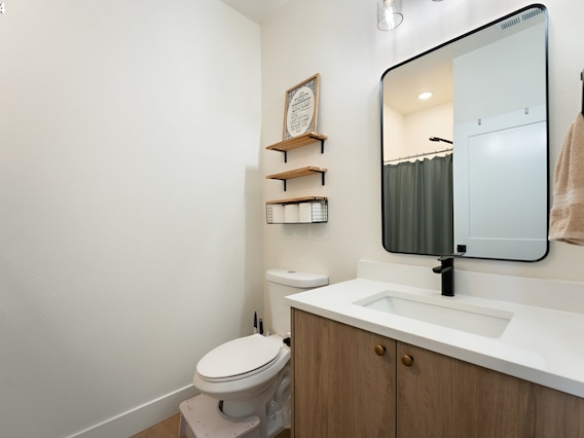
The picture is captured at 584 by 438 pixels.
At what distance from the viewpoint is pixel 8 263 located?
3.89 ft

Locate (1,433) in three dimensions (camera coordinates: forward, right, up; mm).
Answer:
(1158, -1256, -926)

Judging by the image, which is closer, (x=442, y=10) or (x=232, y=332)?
(x=442, y=10)

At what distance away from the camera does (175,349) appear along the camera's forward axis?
5.49 feet

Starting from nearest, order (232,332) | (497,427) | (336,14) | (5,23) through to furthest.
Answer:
(497,427)
(5,23)
(336,14)
(232,332)

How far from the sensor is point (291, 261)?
6.23 ft

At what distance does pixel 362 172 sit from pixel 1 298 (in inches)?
70.8

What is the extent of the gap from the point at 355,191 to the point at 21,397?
187 centimetres

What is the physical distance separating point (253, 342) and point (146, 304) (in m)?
0.66

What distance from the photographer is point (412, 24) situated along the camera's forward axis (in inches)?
51.6

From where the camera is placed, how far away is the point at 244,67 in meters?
2.07

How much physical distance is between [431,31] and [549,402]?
4.66 ft

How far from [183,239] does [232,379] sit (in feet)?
2.91

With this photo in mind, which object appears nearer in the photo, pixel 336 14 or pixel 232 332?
pixel 336 14

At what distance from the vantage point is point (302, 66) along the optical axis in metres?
1.84

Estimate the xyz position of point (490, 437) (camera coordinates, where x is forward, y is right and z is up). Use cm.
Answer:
(65, 47, -52)

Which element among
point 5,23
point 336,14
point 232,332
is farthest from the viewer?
point 232,332

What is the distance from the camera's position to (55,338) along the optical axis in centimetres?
128

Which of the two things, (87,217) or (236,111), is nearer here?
(87,217)

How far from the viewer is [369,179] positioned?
1.48 meters

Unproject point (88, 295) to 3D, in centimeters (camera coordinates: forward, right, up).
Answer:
(138, -104, -39)

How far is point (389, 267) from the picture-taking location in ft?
4.45

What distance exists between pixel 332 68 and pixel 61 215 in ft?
5.49
